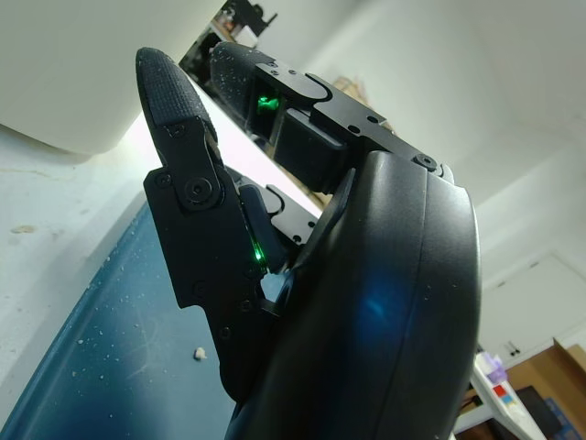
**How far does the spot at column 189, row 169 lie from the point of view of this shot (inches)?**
2.9 inches

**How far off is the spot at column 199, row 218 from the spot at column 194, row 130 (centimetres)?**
2.4 centimetres

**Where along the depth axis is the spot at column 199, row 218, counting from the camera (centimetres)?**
7.2 centimetres

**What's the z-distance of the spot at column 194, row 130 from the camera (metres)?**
0.075 metres

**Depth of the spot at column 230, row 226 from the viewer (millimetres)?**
72 millimetres

